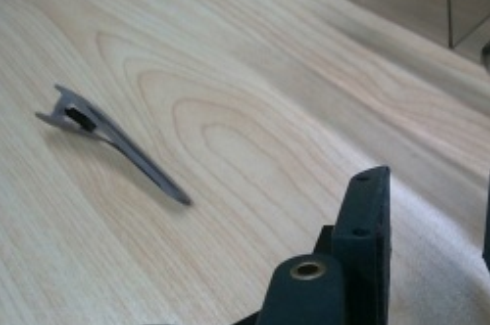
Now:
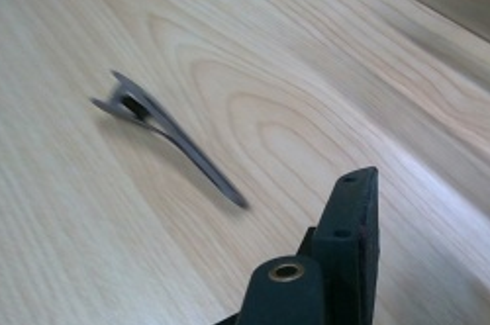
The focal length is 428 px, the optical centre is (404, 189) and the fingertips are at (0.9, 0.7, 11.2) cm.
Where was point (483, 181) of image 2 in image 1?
[419, 164]
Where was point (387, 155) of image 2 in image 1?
[325, 146]
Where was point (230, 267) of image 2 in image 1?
[173, 261]
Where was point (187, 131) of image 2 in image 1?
[132, 137]
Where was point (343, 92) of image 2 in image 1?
[284, 91]
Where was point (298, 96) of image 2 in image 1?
[241, 98]
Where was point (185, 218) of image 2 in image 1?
[129, 218]
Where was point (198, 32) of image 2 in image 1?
[146, 45]
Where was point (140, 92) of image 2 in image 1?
[83, 104]
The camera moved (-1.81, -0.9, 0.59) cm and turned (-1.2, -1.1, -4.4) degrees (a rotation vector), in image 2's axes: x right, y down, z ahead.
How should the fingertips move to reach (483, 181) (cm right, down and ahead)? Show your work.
Match in image 1: (419, 164)
Lens distortion: small
Without the rotation = (419, 164) rotated by (1.2, 1.1, 4.4) degrees = (429, 157)
Parallax in x = 429 - 483 = -54 px
Pixels from centre = 429 - 404 = 25 px
Depth = (focal length * move right - pixels from centre * move ahead) / parallax = (428 * (-1.81) - 25 * 0.59) / (-54) = (-774.68 - 14.75) / (-54) = -789.43 / (-54) = 14.6 cm
Right of the camera = (x - centre x) * depth / focal length = (483 - 404) * 14.6 / 428 = 2.7 cm
Down from the camera = (y - centre y) * depth / focal length = (181 - 189) * 14.6 / 428 = -0.3 cm
Offset = (right, down, depth) - fingertips = (2.7, -0.3, 14.6) - (0.9, 0.7, 11.2) = (1.8, -1.0, 3.4) cm
Would closing now pinch that exact spot? no
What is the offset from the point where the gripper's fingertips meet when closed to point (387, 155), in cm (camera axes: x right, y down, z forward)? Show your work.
Match in image 1: (325, 146)
Lens distortion: small
Without the rotation = (325, 146) rotated by (1.2, 1.1, 4.4) degrees = (337, 131)
Parallax in x = 337 - 387 = -50 px
Pixels from centre = 337 - 404 = -67 px
Depth = (focal length * move right - pixels from centre * move ahead) / parallax = (428 * (-1.81) - (-67) * 0.59) / (-50) = (-774.68 - (-39.53)) / (-50) = -735.15 / (-50) = 14.7 cm
Right of the camera = (x - centre x) * depth / focal length = (387 - 404) * 14.7 / 428 = -0.6 cm
Down from the camera = (y - centre y) * depth / focal length = (155 - 189) * 14.7 / 428 = -1.2 cm
Offset = (right, down, depth) - fingertips = (-0.6, -1.2, 14.7) - (0.9, 0.7, 11.2) = (-1.5, -1.9, 3.5) cm
Would closing now pinch that exact spot? no
